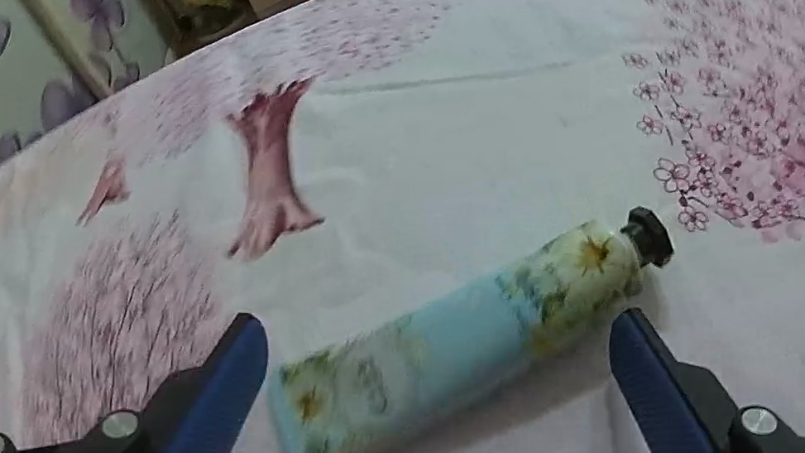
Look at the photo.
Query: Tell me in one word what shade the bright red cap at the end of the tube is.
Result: Black
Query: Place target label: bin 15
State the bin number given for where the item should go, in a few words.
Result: Bin 15
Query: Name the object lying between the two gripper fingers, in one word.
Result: Tube
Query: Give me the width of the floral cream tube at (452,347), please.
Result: Approximately 27 millimetres
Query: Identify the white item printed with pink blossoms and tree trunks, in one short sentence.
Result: It is a patterned cloth sheet.
